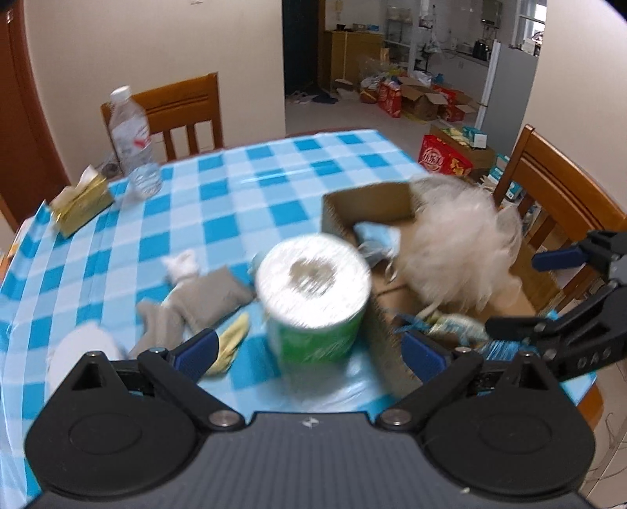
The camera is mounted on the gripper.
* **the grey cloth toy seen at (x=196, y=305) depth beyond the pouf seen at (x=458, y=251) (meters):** 0.052
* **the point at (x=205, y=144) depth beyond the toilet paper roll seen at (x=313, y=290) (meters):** 1.682
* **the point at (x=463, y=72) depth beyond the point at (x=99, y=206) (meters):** 2.707
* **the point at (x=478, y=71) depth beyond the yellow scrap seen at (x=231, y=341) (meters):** 2.617
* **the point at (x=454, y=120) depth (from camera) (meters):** 2.771
